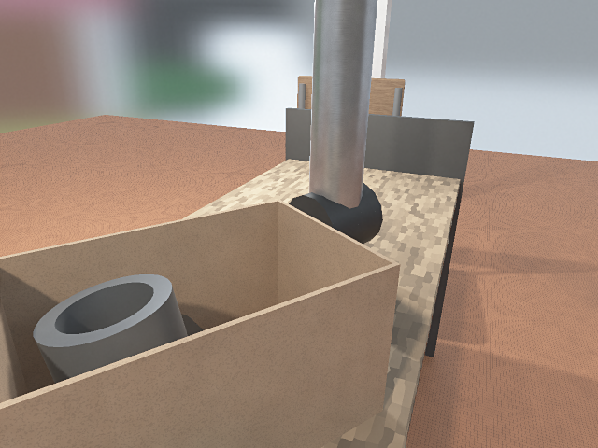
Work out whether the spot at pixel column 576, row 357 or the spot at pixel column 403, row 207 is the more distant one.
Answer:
The spot at pixel column 576, row 357.
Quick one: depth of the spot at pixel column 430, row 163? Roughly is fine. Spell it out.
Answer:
One thousand two hundred thirty-four millimetres.
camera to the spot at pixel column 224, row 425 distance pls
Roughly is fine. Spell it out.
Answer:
Three hundred twenty millimetres.
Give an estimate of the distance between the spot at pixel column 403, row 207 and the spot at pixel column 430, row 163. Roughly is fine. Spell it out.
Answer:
Three hundred three millimetres.
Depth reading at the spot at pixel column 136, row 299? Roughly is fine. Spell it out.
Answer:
Three hundred eighty-eight millimetres.
